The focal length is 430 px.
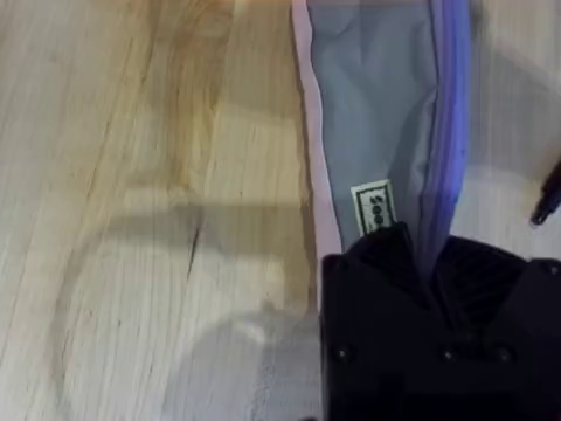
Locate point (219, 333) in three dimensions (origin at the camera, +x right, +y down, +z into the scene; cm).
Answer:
(-3.5, 7.1, 24.8)

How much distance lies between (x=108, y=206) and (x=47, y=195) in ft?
0.115

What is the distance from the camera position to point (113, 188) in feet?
0.861

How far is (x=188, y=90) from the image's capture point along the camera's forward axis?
275mm

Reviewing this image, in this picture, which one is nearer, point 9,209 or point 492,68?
point 9,209

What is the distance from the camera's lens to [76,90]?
0.898 ft

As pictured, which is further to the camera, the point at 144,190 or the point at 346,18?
the point at 144,190

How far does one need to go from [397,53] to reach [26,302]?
0.239m

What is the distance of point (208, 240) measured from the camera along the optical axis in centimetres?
25.8

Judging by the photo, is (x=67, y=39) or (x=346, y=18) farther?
(x=67, y=39)

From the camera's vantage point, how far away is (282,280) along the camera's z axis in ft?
0.833

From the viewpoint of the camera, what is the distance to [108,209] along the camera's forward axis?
0.853 ft

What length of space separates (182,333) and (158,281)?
0.033 metres

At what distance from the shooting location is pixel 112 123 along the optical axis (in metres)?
0.270

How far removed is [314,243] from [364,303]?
0.403 feet

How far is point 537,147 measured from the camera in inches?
10.80

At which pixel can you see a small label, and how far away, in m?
[373, 211], 0.197 m

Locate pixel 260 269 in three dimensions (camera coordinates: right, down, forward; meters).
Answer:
(-0.012, 0.035, 0.255)
